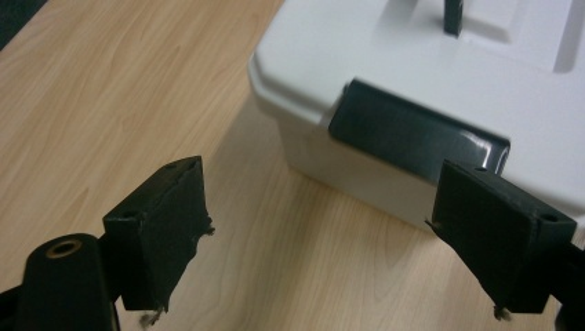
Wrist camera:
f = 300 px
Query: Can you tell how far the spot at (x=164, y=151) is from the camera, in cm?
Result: 29.4 cm
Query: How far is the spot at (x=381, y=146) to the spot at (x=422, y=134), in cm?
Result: 1.8 cm
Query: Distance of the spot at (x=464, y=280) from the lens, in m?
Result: 0.239 m
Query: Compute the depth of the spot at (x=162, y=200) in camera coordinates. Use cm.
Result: 7.4 cm
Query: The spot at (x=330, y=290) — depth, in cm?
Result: 24.2 cm
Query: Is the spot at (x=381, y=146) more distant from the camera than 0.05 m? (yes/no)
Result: yes
